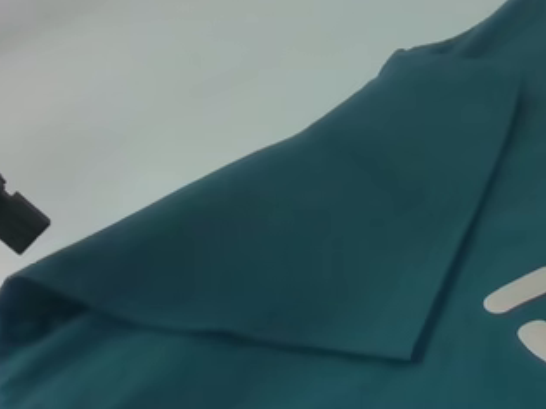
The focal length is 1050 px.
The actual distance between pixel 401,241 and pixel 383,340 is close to 2.2 inches.
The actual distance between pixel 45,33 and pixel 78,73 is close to 2.7 inches.
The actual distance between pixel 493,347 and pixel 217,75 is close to 11.2 inches.
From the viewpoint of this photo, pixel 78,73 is 26.1 inches away.
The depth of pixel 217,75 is 24.2 inches.
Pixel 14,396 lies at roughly 17.5 inches from the camera.
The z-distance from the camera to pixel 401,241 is 17.4 inches.
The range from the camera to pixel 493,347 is 15.2 inches.
